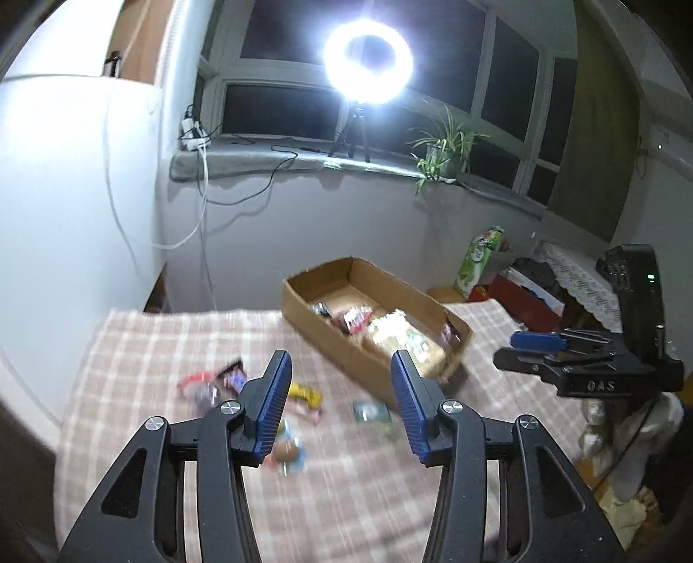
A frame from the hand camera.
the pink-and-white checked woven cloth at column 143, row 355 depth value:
28.1 cm
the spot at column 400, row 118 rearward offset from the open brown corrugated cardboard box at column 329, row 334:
97.8 cm
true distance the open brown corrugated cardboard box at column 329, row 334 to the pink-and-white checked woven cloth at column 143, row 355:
26.3 cm
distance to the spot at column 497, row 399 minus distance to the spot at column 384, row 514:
13.9 cm
